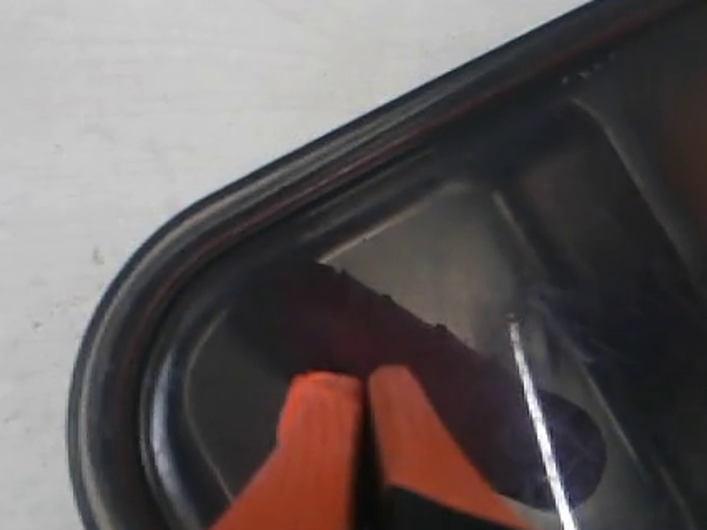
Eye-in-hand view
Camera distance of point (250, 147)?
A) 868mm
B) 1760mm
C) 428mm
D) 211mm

D

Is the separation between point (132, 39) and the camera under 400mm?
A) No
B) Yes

B

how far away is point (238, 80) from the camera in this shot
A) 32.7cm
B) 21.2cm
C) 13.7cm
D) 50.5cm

B

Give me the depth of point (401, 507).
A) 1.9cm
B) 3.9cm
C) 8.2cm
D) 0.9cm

C

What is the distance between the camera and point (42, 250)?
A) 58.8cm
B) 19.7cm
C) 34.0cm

B

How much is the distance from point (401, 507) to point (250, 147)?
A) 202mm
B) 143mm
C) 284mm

B

